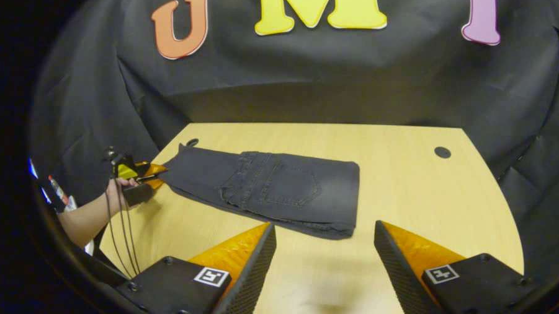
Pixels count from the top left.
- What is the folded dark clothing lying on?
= It is lying on a light wooden table.
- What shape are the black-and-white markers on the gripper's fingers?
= Square
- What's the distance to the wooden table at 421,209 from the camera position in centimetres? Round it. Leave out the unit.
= 34
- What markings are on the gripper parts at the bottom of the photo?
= They have black-and-white square markers that look like printed codes.
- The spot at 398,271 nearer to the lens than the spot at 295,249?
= yes
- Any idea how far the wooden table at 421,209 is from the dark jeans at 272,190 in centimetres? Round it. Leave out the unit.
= 34
